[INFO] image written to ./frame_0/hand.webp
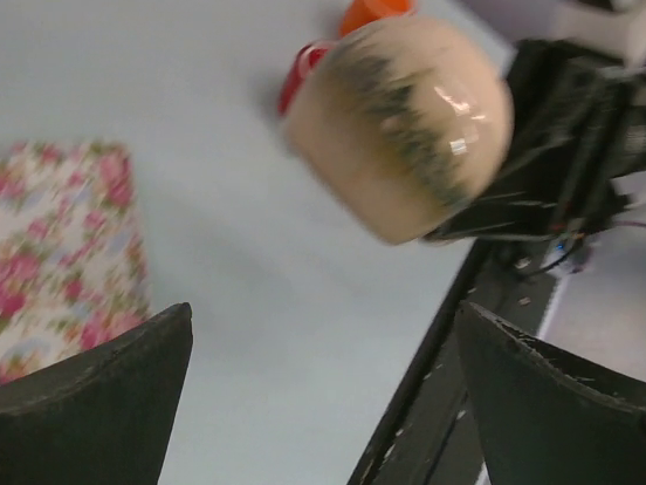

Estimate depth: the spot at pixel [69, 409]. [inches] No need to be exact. 3
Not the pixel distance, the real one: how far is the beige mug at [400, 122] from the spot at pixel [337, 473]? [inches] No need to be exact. 17
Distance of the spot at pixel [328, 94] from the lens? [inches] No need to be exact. 8
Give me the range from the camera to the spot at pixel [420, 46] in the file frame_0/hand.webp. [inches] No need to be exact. 8
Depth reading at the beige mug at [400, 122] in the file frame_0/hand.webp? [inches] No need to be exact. 7
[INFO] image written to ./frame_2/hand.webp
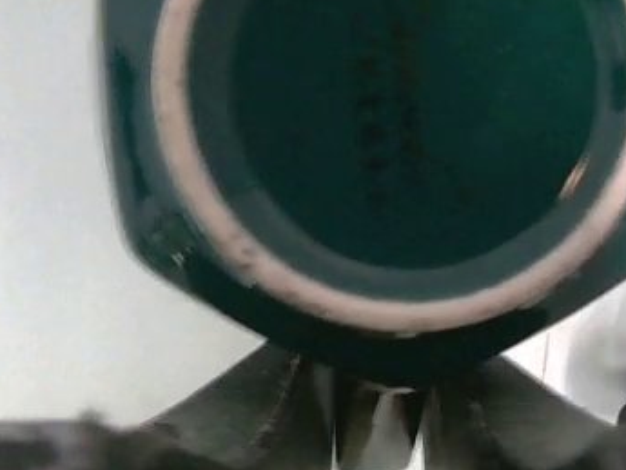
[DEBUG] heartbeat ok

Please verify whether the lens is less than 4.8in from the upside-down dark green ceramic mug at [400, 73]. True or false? true
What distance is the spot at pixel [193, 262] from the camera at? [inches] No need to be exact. 3
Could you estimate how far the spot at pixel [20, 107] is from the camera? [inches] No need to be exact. 7
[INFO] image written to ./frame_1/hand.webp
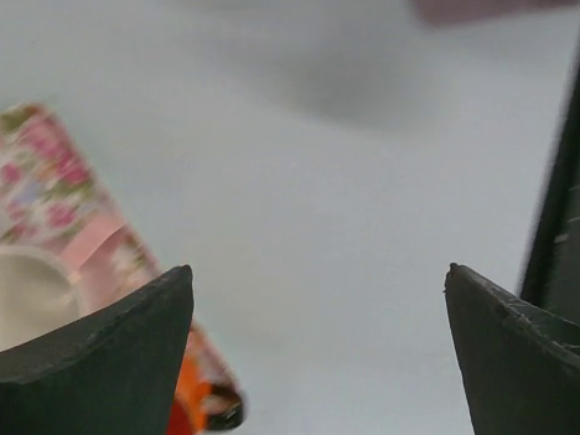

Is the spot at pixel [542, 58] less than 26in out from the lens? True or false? true
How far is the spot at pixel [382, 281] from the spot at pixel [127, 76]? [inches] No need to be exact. 11
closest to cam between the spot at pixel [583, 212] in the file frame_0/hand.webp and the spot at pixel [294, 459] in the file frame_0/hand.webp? spot at pixel [583, 212] in the file frame_0/hand.webp
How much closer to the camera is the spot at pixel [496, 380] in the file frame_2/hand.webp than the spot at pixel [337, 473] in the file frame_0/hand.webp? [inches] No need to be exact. 16
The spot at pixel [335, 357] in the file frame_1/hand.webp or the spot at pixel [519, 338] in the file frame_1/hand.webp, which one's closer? spot at pixel [519, 338] in the file frame_1/hand.webp
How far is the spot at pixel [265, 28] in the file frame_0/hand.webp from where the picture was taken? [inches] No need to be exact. 25
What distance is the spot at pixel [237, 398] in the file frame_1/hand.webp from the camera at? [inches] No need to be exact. 15
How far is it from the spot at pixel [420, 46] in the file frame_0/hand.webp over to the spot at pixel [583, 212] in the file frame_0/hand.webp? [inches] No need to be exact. 6
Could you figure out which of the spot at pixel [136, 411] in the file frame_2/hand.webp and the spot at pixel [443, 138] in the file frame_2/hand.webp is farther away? spot at pixel [136, 411] in the file frame_2/hand.webp
